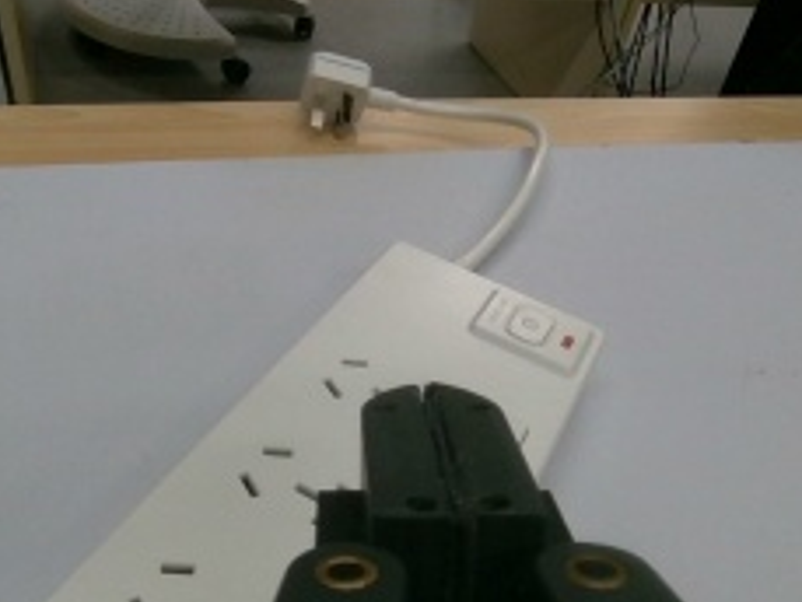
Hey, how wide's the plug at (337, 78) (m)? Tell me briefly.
The physical width of the plug at (337, 78) comes out to 0.037 m.

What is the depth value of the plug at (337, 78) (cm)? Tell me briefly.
The plug at (337, 78) lies at roughly 40.8 cm from the camera.

